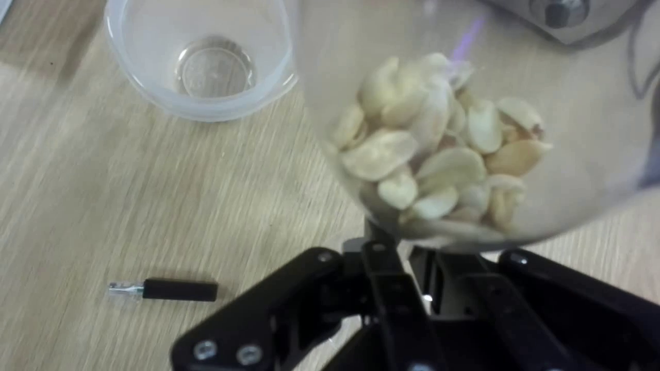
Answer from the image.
In this image, which is closer: the spot at [99, 303] or the spot at [198, 344]? Answer in a sentence.
Of the spot at [99, 303] and the spot at [198, 344], nearest the camera position is the spot at [198, 344].
Camera-wise, the spot at [150, 284] or the spot at [328, 328], which is closer? Answer in a sentence.
Depth-wise, of the spot at [150, 284] and the spot at [328, 328], the nearer is the spot at [328, 328].
What's the distance from my viewpoint to the spot at [23, 165]? Answer in a sentence.
As far as I can tell, the spot at [23, 165] is 0.217 metres from the camera.
How far from the camera would you say the spot at [316, 140] is? Answer in a sentence.
The spot at [316, 140] appears at a camera distance of 0.253 metres.
please estimate depth for the spot at [230, 18]
Answer in a sentence.
The depth of the spot at [230, 18] is 0.239 metres.
Let me check the distance from the spot at [316, 140] to the spot at [328, 328]. Answer in a sentence.
Taking depth into account, the spot at [316, 140] and the spot at [328, 328] are 0.153 metres apart.
How far would I have to move to get from the spot at [150, 284] to the spot at [23, 165] in a straight line? Answer in a sentence.
The spot at [23, 165] lies at a distance from the spot at [150, 284] of about 0.101 metres.
